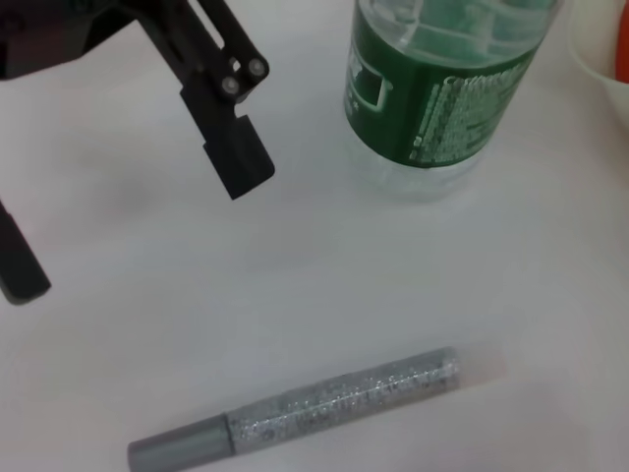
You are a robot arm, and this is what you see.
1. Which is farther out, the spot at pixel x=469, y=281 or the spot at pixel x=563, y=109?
spot at pixel x=563, y=109
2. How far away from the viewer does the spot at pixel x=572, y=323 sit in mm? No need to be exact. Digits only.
221
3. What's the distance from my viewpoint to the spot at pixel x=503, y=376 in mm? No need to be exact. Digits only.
211
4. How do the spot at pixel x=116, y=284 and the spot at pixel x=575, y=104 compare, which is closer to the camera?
spot at pixel x=116, y=284
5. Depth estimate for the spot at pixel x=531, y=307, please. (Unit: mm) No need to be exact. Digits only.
223
